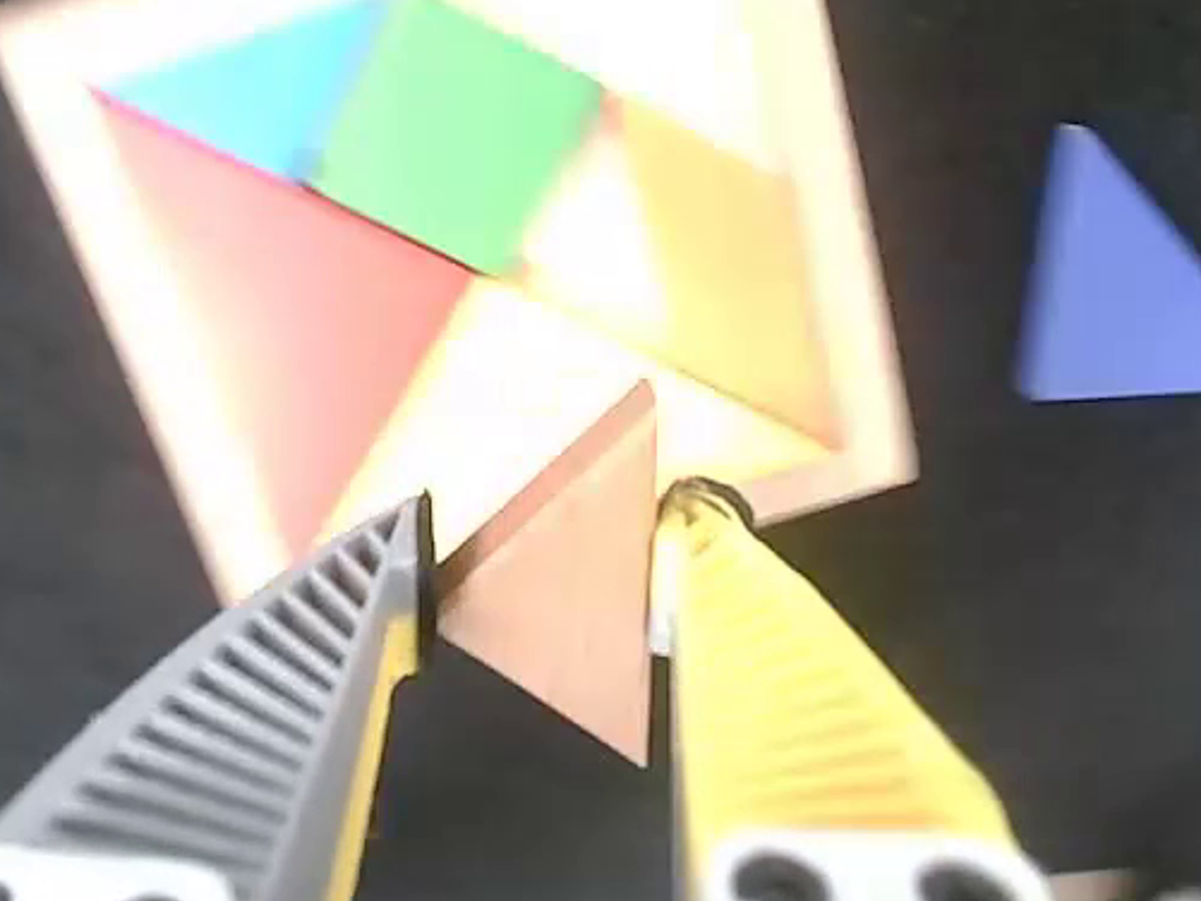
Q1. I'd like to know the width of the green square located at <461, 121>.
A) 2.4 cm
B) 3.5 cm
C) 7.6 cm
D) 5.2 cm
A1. B

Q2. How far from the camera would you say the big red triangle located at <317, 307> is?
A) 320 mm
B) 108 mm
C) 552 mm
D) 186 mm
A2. D

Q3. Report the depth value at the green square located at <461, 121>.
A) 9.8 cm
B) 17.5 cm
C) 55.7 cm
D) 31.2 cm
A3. B

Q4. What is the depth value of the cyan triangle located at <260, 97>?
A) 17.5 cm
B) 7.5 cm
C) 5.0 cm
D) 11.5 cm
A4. A

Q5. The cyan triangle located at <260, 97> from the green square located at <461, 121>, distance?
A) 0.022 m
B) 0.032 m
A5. B

